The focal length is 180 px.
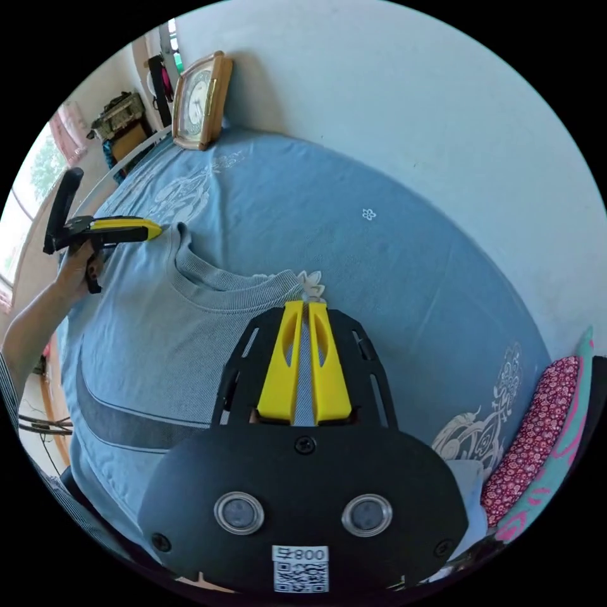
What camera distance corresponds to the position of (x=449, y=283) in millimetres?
249

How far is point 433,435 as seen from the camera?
18.8 centimetres

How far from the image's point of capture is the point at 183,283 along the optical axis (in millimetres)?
267

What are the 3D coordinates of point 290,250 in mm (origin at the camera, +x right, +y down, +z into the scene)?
(-25, -94, 277)

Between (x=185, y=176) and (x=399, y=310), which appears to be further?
(x=185, y=176)

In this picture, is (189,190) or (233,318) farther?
(189,190)

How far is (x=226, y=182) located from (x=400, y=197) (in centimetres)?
40.5

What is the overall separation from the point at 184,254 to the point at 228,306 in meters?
0.15

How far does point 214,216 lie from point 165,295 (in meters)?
0.19

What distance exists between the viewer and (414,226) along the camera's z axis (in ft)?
0.92

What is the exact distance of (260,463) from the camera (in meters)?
0.04

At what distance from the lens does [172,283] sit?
0.879 feet

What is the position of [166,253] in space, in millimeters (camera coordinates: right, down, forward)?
(-283, -111, 284)

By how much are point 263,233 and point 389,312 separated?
0.24m

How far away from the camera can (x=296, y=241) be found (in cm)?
28.1

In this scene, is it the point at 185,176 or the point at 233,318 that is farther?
the point at 185,176

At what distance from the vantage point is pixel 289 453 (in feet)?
0.14

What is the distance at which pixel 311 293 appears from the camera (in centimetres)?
25.4

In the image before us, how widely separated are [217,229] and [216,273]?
3.96 inches

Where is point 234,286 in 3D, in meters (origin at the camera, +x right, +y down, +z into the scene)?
(-0.110, -0.035, 0.261)

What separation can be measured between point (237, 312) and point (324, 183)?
31.2 centimetres
